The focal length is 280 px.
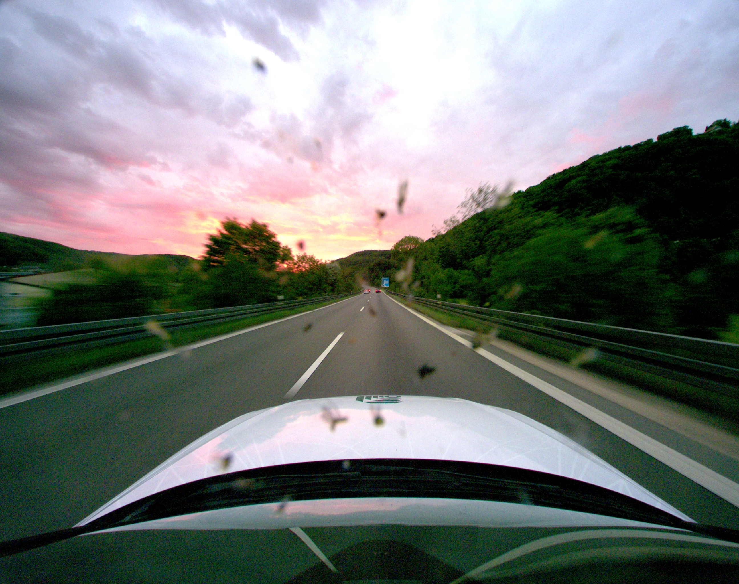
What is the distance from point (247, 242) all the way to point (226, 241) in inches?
200

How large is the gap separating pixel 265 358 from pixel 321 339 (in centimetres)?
269

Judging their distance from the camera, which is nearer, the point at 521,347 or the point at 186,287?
the point at 521,347

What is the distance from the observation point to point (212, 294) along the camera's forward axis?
16.9 metres

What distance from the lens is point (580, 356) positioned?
19.1 ft

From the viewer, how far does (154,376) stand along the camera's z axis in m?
5.16

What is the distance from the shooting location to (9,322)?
19.5 metres

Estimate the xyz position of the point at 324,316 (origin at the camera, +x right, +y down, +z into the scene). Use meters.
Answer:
(-3.24, 1.63, 17.80)

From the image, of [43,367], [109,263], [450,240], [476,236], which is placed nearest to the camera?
[43,367]

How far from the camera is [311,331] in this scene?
1093 centimetres

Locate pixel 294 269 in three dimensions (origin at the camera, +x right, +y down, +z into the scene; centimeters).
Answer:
(-1602, -405, 5517)

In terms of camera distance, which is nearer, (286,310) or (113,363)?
(113,363)

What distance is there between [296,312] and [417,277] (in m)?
56.2

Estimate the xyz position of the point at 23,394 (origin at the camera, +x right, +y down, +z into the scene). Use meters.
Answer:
(-5.51, 1.61, 4.34)

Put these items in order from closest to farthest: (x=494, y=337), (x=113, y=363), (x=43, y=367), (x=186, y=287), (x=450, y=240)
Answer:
(x=43, y=367) → (x=113, y=363) → (x=494, y=337) → (x=186, y=287) → (x=450, y=240)

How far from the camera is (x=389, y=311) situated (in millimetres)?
20964

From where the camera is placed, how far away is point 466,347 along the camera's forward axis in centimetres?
748

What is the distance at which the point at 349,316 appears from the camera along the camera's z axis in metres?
17.4

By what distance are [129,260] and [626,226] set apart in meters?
31.5

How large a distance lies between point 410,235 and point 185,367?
77.0 metres

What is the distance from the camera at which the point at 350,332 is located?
34.4 ft

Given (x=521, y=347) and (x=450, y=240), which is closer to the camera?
(x=521, y=347)

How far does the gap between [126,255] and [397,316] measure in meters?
13.2
